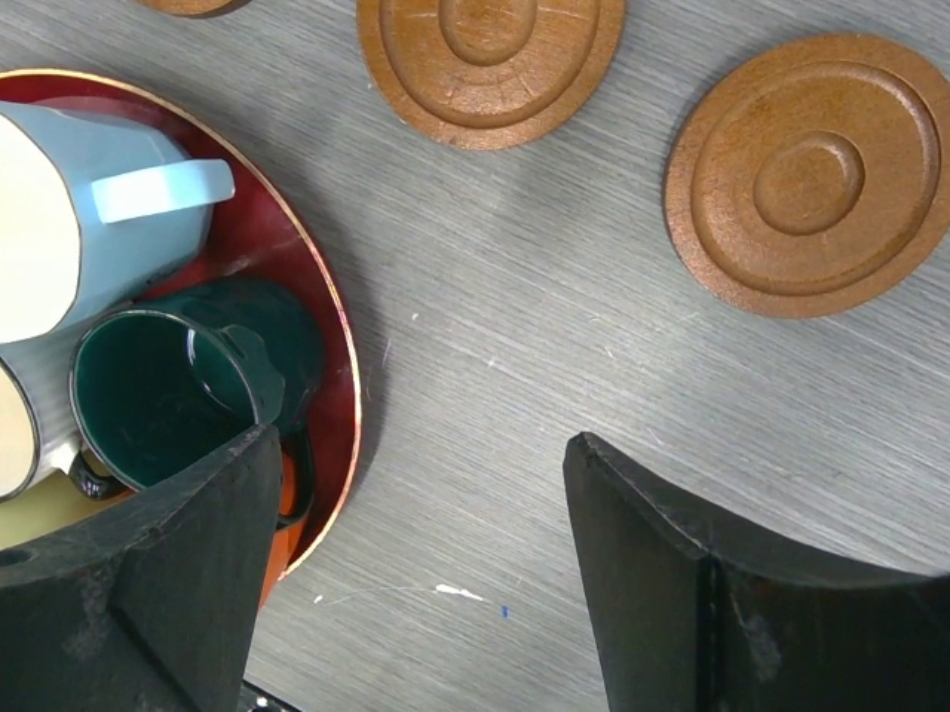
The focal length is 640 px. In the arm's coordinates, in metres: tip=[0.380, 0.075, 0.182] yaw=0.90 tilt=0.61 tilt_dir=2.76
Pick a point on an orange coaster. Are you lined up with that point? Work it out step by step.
Orange coaster: at (487, 67)
Spot straight below the gripper: (495, 300)
Error right in the picture ~ -0.005 m
Error up in the picture ~ 0.101 m
Picture right, in the arm's axes = (cos(yaw), sin(yaw)) = (cos(0.90), sin(0.90)) = (0.622, 0.783)
Picture up, in the arm's axes = (-sin(yaw), cos(yaw)) = (-0.783, 0.622)
Move = error right * picture right + error up * picture up = -0.005 * (0.622, 0.783) + 0.101 * (-0.783, 0.622) = (-0.082, 0.059) m
Goal = tip + move = (0.380, 0.075) + (-0.082, 0.059) = (0.298, 0.134) m
Distance to move = sqrt((-0.082)**2 + 0.059**2) = 0.101 m
Lined up (within 0.02 m)? 0.101 >= 0.02, so no
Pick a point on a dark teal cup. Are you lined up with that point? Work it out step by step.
Dark teal cup: at (199, 362)
Spot straight below the gripper: (495, 300)
Error right in the picture ~ -0.150 m
Error up in the picture ~ -0.035 m
Picture right, in the arm's axes = (cos(yaw), sin(yaw)) = (cos(0.90), sin(0.90)) = (0.622, 0.783)
Picture up, in the arm's axes = (-sin(yaw), cos(yaw)) = (-0.783, 0.622)
Move = error right * picture right + error up * picture up = -0.150 * (0.622, 0.783) + (-0.035) * (-0.783, 0.622) = (-0.066, -0.139) m
Goal = tip + move = (0.380, 0.075) + (-0.066, -0.139) = (0.314, -0.064) m
Distance to move = sqrt((-0.066)**2 + (-0.139)**2) = 0.154 m
Lined up (within 0.02 m)? 0.154 >= 0.02, so no
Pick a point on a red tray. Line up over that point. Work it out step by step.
Red tray: at (260, 245)
Spot straight below the gripper: (495, 300)
Error right in the picture ~ -0.116 m
Error up in the picture ~ 0.024 m
Picture right, in the arm's axes = (cos(yaw), sin(yaw)) = (cos(0.90), sin(0.90)) = (0.622, 0.783)
Picture up, in the arm's axes = (-sin(yaw), cos(yaw)) = (-0.783, 0.622)
Move = error right * picture right + error up * picture up = -0.116 * (0.622, 0.783) + 0.024 * (-0.783, 0.622) = (-0.091, -0.076) m
Goal = tip + move = (0.380, 0.075) + (-0.091, -0.076) = (0.289, -0.001) m
Distance to move = sqrt((-0.091)**2 + (-0.076)**2) = 0.119 m
Lined up before moving (within 0.02 m)? 0.119 >= 0.02, so no
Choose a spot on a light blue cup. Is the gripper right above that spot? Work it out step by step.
Light blue cup: at (46, 200)
Spot straight below the gripper: (495, 300)
Error right in the picture ~ -0.139 m
Error up in the picture ~ 0.051 m
Picture right, in the arm's axes = (cos(yaw), sin(yaw)) = (cos(0.90), sin(0.90)) = (0.622, 0.783)
Picture up, in the arm's axes = (-sin(yaw), cos(yaw)) = (-0.783, 0.622)
Move = error right * picture right + error up * picture up = -0.139 * (0.622, 0.783) + 0.051 * (-0.783, 0.622) = (-0.126, -0.077) m
Goal = tip + move = (0.380, 0.075) + (-0.126, -0.077) = (0.254, -0.002) m
Distance to move = sqrt((-0.126)**2 + (-0.077)**2) = 0.148 m
Lined up (within 0.02 m)? 0.148 >= 0.02, so no
